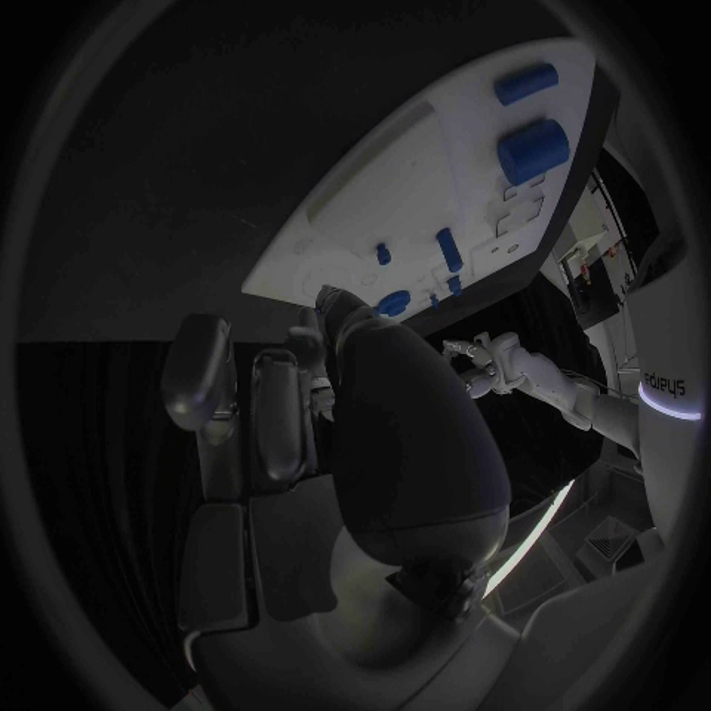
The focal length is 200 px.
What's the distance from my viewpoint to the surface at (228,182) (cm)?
10 cm.
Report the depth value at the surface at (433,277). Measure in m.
0.31 m.
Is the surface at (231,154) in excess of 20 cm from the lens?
No.
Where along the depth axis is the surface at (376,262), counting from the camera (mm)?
209 mm.
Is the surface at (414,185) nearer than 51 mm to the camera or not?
No.
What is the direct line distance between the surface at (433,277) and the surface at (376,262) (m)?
0.15 m.
